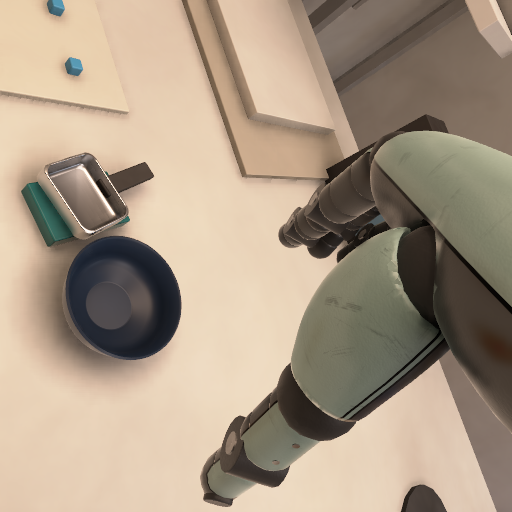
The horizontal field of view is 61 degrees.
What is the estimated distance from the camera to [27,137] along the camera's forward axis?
43.5 centimetres

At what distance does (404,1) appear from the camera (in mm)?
2123

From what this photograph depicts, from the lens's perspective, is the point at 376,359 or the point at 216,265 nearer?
the point at 376,359

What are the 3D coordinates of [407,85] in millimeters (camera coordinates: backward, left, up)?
(-2415, -845, 951)

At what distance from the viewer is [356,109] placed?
262.0 centimetres

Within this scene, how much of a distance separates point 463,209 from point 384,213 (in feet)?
0.114

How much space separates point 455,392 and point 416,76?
1772 millimetres

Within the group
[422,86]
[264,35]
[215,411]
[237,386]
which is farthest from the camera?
[422,86]

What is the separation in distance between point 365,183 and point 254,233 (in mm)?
506

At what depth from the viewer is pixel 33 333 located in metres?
0.379

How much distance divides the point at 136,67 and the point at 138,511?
0.523 metres

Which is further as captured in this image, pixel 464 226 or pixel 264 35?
pixel 264 35

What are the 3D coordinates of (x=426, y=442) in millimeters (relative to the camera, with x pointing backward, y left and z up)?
(-813, -320, -350)

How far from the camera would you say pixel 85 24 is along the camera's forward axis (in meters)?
0.530

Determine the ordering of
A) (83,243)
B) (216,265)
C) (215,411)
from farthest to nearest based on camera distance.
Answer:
1. (216,265)
2. (215,411)
3. (83,243)

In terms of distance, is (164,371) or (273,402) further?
(164,371)

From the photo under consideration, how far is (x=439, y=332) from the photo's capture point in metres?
0.085

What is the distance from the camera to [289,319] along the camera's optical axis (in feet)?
2.100

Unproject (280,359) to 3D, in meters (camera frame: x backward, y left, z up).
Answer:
(-0.597, -0.034, -0.143)

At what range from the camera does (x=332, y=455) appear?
24.01 inches

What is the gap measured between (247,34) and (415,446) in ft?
2.595

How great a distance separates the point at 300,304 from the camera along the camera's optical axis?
67.2 centimetres

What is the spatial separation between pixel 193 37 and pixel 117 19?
0.481ft
